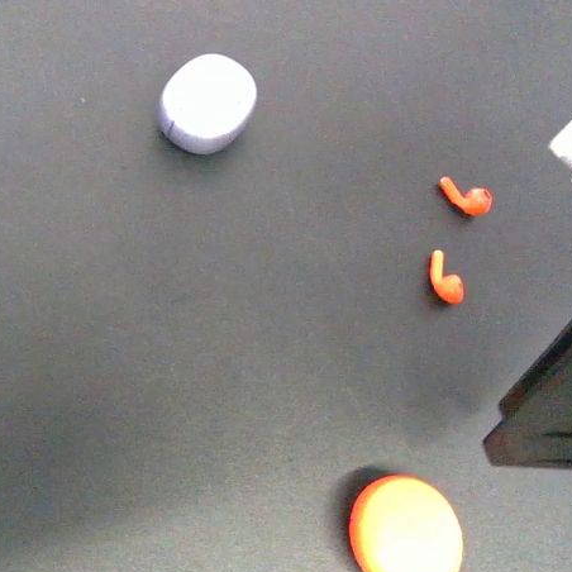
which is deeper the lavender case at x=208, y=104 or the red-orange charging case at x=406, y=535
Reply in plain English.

Between the lavender case at x=208, y=104 and the red-orange charging case at x=406, y=535, the object deeper in the scene is the lavender case.

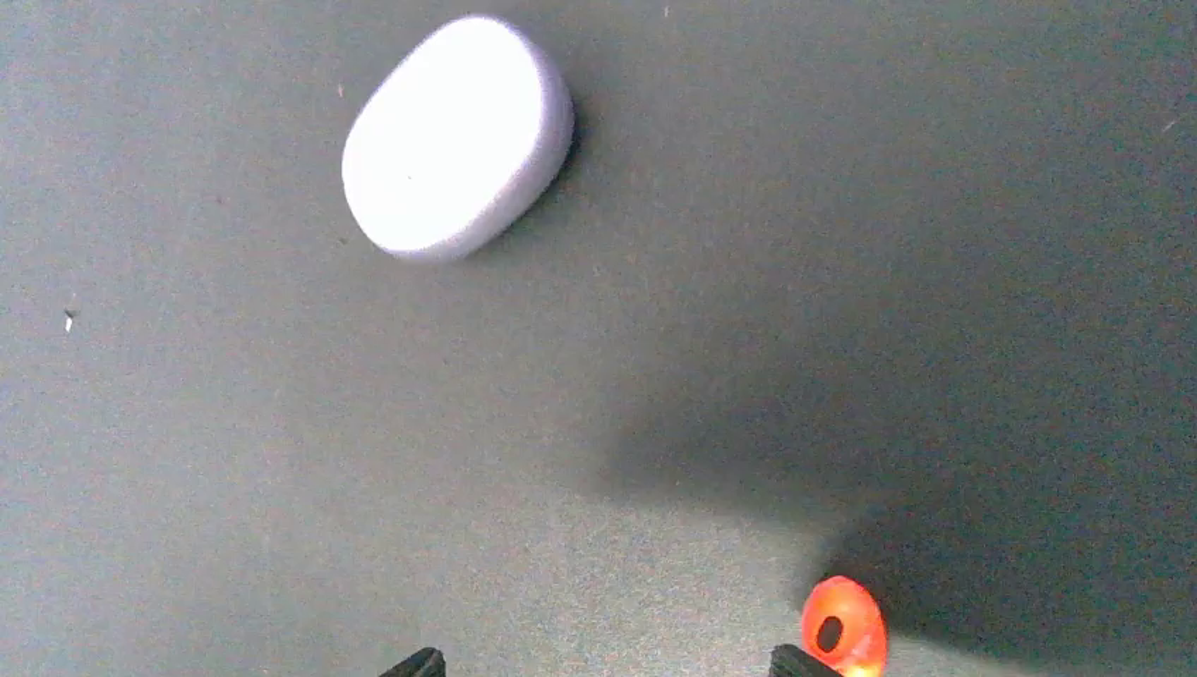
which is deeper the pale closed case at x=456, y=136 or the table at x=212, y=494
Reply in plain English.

Between the pale closed case at x=456, y=136 and the table at x=212, y=494, the object deeper in the scene is the table.

